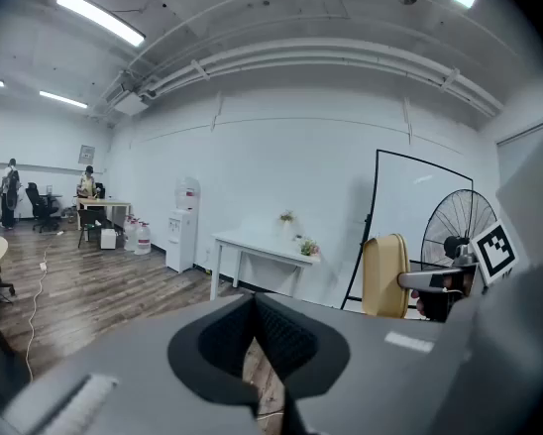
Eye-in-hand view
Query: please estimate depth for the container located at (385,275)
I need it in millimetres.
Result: It's roughly 219 mm from the lens.
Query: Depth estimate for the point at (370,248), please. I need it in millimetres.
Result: 273 mm, roughly.
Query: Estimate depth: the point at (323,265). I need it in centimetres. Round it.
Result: It's roughly 157 cm from the lens.
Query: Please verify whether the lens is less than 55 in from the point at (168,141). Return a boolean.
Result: false
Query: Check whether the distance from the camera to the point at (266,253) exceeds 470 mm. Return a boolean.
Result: true
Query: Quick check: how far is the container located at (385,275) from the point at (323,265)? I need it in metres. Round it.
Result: Looks like 1.46 m.
